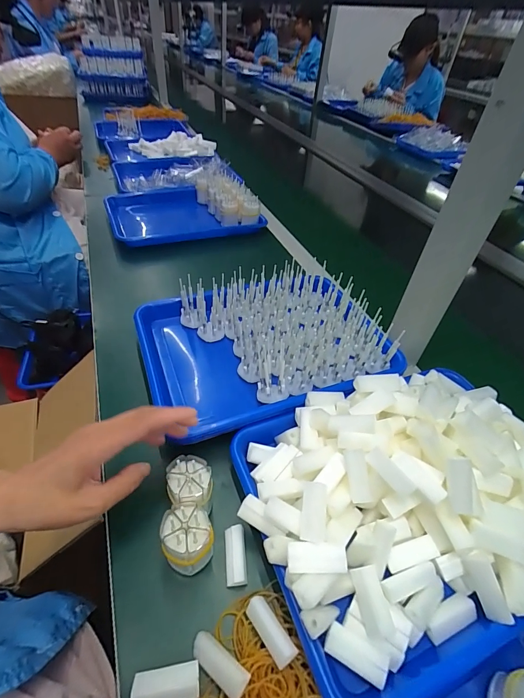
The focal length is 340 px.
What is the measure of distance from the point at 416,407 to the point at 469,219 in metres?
0.21

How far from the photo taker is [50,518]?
0.813 feet

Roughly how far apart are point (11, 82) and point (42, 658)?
9.271 ft

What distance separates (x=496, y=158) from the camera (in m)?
0.32

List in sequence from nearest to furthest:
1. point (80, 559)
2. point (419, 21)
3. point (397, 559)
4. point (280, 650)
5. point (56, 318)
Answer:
point (280, 650)
point (397, 559)
point (80, 559)
point (56, 318)
point (419, 21)

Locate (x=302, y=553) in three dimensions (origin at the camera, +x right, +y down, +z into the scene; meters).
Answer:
(0.031, 0.160, 0.266)

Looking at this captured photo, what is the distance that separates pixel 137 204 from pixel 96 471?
762mm

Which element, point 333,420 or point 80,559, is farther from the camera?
point 80,559

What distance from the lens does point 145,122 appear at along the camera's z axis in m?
1.37

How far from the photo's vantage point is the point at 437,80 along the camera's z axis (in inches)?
77.96

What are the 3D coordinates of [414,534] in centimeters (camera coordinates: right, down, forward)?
(13.8, 16.9, 31.1)

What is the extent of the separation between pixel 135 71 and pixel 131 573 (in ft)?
7.77

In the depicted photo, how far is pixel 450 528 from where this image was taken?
28.5 cm

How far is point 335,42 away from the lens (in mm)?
1885

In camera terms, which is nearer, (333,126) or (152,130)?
(152,130)

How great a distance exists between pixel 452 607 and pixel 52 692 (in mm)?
332

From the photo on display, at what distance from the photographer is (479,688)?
26.1 centimetres

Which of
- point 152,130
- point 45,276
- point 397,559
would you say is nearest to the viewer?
point 397,559

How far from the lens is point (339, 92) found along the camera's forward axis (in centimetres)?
225.8

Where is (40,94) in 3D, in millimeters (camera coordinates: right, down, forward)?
(-1347, -1543, 2071)

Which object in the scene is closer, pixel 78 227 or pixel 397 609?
pixel 397 609

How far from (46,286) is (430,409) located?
1034mm

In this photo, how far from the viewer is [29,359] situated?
772 mm
